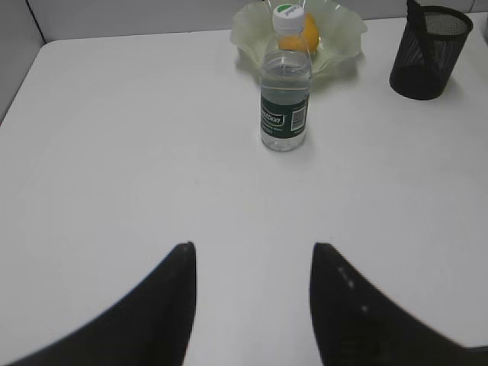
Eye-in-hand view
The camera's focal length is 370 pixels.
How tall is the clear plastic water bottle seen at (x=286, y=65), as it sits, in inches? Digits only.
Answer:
6.7
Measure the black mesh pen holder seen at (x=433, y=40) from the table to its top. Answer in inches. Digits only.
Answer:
4.4
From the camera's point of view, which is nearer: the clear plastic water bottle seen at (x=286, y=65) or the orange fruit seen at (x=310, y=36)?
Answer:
clear plastic water bottle
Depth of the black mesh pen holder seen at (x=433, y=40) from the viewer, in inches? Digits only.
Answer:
18.9
